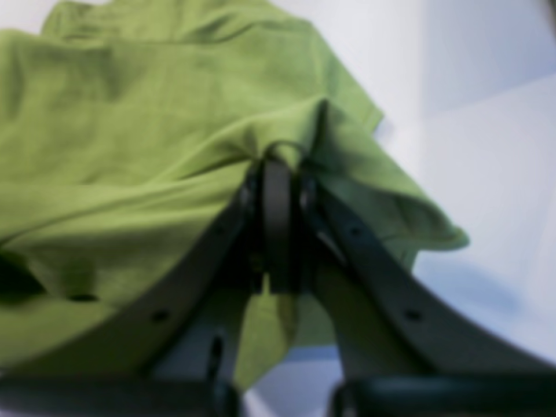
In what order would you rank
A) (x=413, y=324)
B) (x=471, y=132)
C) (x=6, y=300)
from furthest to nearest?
1. (x=471, y=132)
2. (x=6, y=300)
3. (x=413, y=324)

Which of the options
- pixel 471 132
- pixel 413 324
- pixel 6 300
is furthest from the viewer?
pixel 471 132

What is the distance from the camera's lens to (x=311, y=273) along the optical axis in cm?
9.8

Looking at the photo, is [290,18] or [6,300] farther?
[290,18]

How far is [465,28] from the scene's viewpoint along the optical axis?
27.4 cm

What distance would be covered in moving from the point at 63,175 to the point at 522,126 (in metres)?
0.337

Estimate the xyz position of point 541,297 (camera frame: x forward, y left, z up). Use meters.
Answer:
(0.203, -0.176, -0.059)

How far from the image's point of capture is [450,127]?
9.46 inches

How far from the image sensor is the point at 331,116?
125 millimetres

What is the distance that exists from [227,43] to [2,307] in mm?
219

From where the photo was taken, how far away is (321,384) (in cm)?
17.8

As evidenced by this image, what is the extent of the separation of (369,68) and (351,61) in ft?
0.051

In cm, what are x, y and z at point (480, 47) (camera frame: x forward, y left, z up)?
(26.9, -17.6, 14.0)

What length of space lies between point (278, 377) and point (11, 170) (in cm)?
20.8

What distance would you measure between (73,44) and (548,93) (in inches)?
14.75

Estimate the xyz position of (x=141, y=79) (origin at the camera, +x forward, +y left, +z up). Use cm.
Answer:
(23.1, 9.8, 9.3)

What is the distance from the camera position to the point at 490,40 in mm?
272

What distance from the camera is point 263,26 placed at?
0.241m

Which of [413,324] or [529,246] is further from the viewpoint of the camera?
[529,246]

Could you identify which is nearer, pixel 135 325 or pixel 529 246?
pixel 135 325

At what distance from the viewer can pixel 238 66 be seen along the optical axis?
24.1 cm

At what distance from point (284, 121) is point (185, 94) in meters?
0.140

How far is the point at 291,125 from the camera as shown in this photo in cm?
11.6
